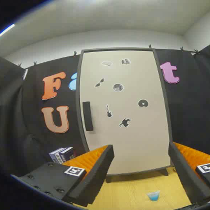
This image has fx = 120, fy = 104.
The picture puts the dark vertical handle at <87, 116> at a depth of 49 cm.
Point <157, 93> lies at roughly 49 cm from the camera.
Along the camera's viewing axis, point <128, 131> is 48 cm out.
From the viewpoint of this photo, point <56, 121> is 109 cm away.
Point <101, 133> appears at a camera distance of 49 cm.
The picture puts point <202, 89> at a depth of 87 cm.
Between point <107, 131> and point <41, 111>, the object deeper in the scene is point <41, 111>.
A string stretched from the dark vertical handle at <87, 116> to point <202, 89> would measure 111 cm.
